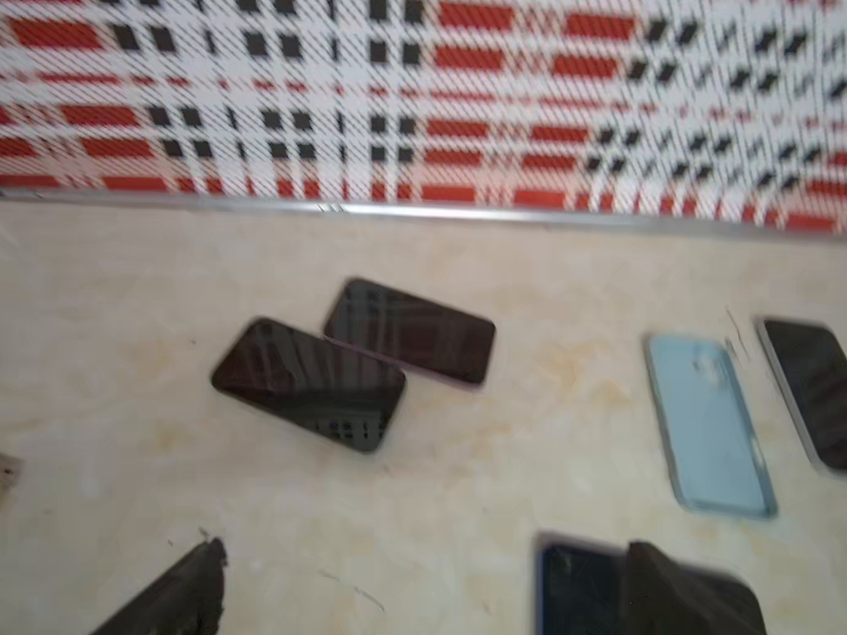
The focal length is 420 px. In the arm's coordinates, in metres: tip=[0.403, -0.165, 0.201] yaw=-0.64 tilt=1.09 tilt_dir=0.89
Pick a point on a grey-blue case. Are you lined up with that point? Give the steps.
Grey-blue case: at (711, 446)
Where the gripper would land, going straight down: (390, 624)
Gap right in the picture ≈ 0.256 m
Gap up in the picture ≈ 0.112 m
Picture right, in the arm's axes = (cos(yaw), sin(yaw)) = (cos(-0.64), sin(-0.64)) = (0.802, -0.597)
Picture up, in the arm's axes = (-sin(yaw), cos(yaw)) = (0.597, 0.802)
Move = gap right × picture right + gap up × picture up = 0.256 × (0.802, -0.597) + 0.112 × (0.597, 0.802) = (0.272, -0.063) m
Target = tip + move = (0.403, -0.165) + (0.272, -0.063) = (0.675, -0.228) m
Length of the move = √(0.272² + (-0.063)²) = 0.279 m
Lined up (within 0.02 m)? 0.279 ≥ 0.02, so no
